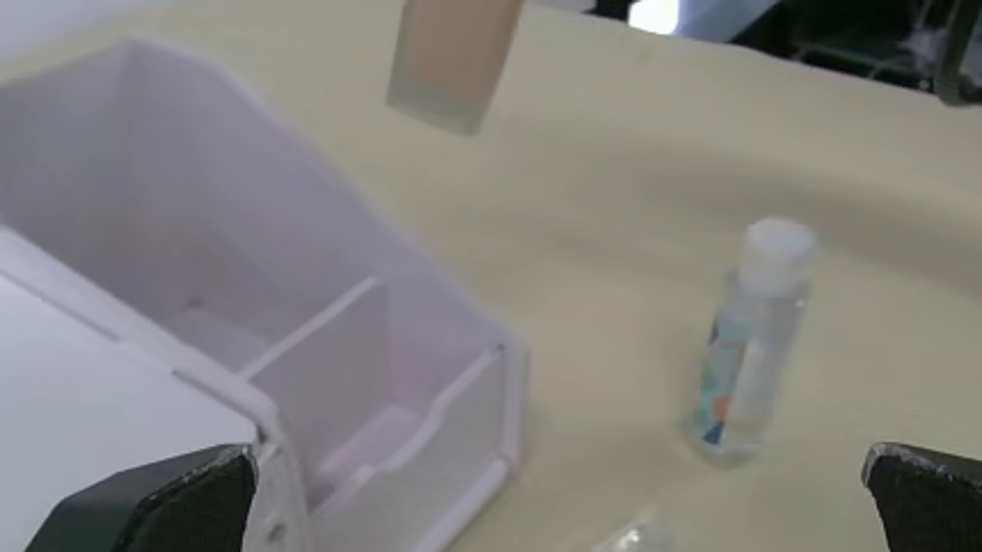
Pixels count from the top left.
> Suppose the planner mirrors the frame horizontally. Which side, left or right, holds the white cap near <779, 246>?
left
> I want a half-size crop that excludes the white cap near <779, 246>. Which half do I discard, left or right?
right
